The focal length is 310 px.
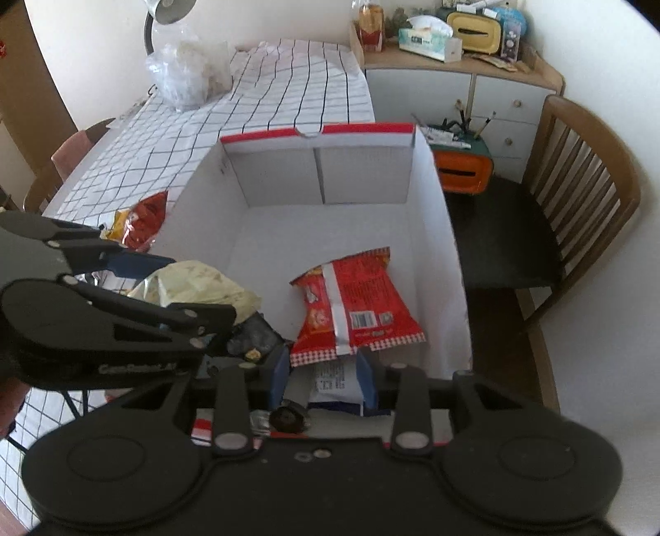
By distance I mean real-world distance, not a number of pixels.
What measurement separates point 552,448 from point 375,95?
796mm

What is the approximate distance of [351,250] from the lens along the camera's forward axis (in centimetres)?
32.0

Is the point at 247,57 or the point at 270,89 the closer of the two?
the point at 270,89

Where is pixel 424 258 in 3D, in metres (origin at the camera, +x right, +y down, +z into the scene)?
(0.086, -0.019, 0.253)

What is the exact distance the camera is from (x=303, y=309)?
0.288 m

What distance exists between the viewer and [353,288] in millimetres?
251

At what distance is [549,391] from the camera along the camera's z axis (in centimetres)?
75.4

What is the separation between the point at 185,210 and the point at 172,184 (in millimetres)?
241

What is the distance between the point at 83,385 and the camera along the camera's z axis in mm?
73

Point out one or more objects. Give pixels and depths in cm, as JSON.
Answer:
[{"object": "white packet", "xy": [330, 382], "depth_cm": 22.5}, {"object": "dark packet", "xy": [251, 334], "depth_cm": 23.1}]

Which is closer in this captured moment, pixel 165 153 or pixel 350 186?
pixel 350 186

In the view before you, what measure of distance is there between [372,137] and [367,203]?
9.1 cm

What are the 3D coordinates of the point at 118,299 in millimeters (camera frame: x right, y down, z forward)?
(-84, 8, 106)

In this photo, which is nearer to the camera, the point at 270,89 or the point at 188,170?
the point at 188,170

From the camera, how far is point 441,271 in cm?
19.7

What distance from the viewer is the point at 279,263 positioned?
32.1 cm

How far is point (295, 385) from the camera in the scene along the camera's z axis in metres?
0.244

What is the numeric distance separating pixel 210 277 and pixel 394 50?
2.812 feet
